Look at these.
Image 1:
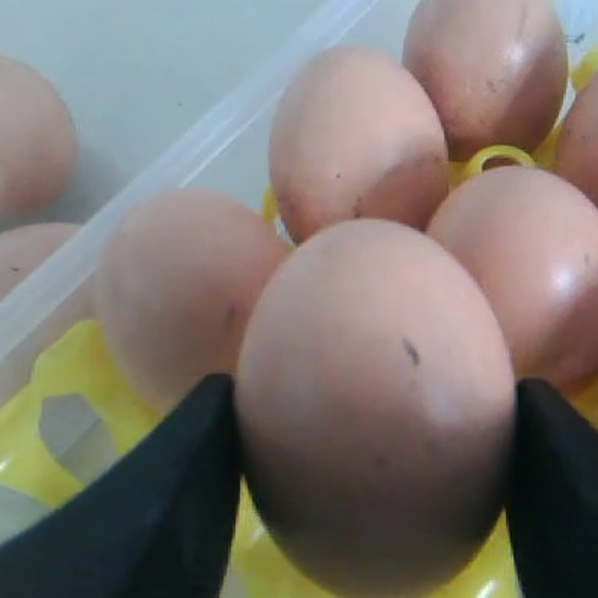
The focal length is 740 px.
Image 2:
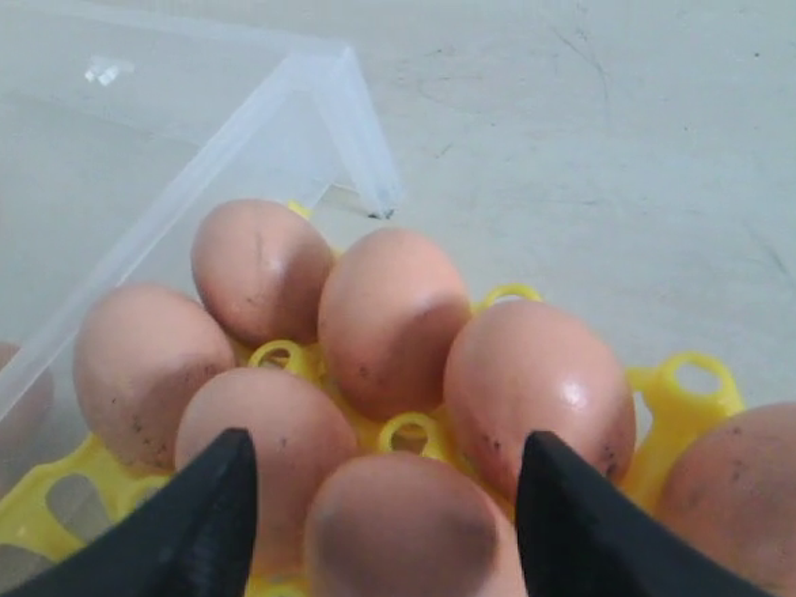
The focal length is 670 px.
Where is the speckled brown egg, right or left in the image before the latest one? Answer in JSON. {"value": "right"}
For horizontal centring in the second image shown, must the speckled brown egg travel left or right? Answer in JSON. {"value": "right"}
